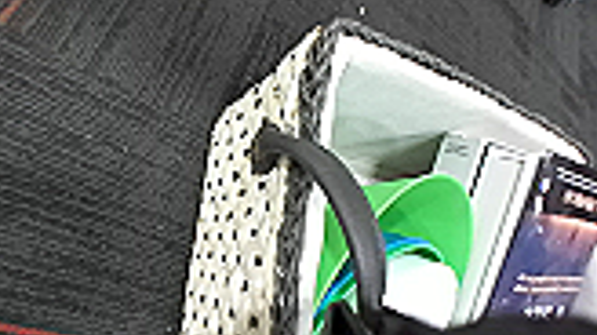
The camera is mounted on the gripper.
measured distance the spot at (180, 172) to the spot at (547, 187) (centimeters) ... 31
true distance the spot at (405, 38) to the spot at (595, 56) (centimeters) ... 96
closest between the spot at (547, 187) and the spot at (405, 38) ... spot at (547, 187)
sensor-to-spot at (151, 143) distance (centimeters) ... 29
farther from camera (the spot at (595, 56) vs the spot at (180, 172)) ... spot at (595, 56)
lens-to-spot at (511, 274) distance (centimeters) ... 26
